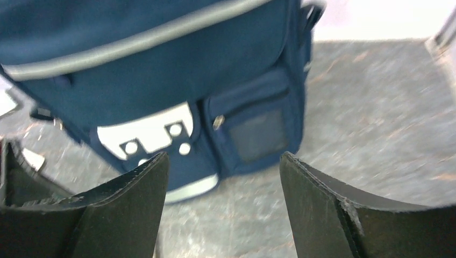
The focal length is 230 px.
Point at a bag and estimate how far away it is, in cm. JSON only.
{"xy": [157, 76], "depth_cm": 22.4}
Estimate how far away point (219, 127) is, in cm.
31.0
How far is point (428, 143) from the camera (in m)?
0.385
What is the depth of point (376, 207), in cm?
6.2
